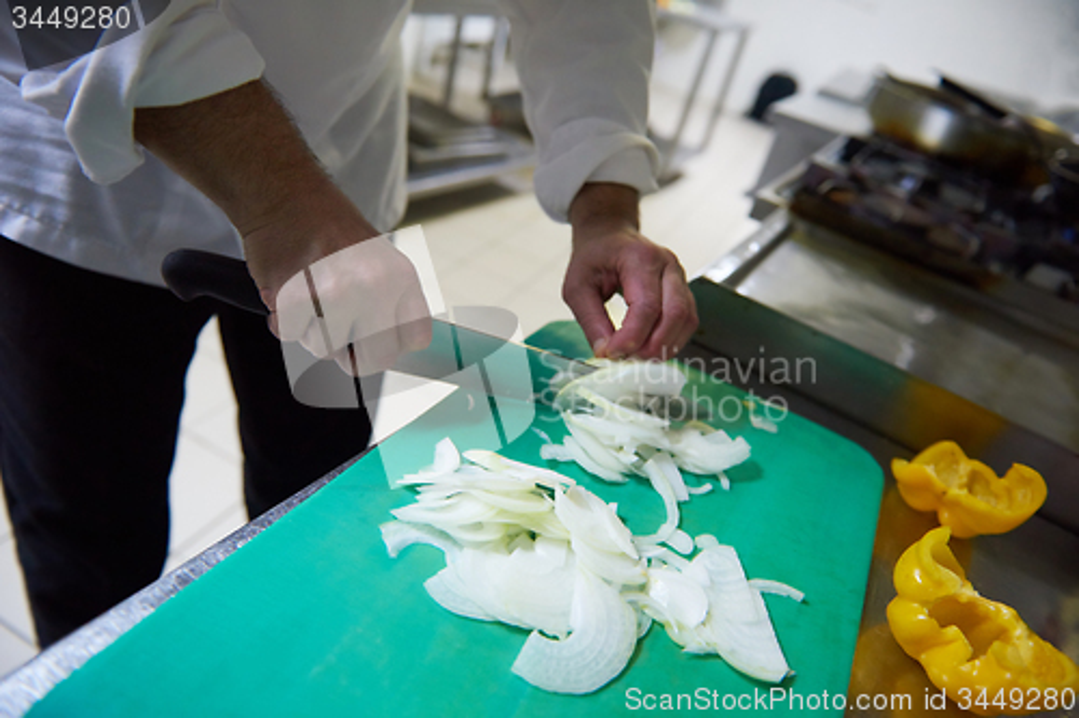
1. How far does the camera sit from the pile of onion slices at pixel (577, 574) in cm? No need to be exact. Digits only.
40
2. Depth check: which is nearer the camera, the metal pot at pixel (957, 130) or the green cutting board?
green cutting board
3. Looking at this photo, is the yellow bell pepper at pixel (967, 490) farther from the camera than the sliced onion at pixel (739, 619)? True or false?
true
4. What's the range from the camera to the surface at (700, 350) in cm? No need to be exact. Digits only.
61
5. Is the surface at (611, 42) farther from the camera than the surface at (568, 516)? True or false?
true
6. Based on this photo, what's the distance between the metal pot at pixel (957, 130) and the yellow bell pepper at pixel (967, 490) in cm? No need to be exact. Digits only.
57
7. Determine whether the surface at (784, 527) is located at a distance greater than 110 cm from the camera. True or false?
false
